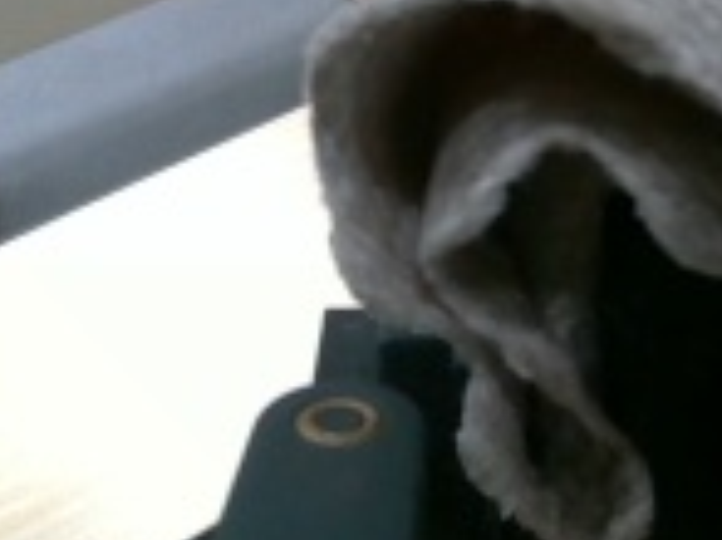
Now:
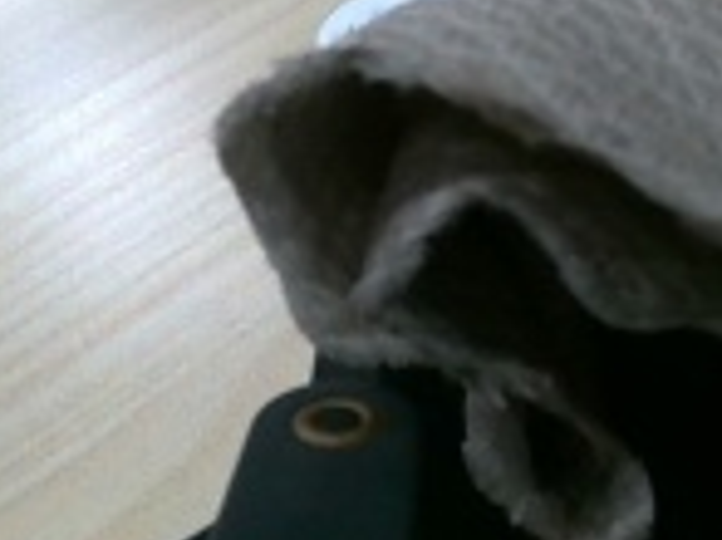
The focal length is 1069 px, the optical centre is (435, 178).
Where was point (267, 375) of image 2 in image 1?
out of view
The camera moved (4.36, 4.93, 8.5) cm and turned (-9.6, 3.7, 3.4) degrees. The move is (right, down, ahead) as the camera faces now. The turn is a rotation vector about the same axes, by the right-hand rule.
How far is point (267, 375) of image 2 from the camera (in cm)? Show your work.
In image 1: out of view, so can't triangulate
Depth by eye ≈ 18.1 cm
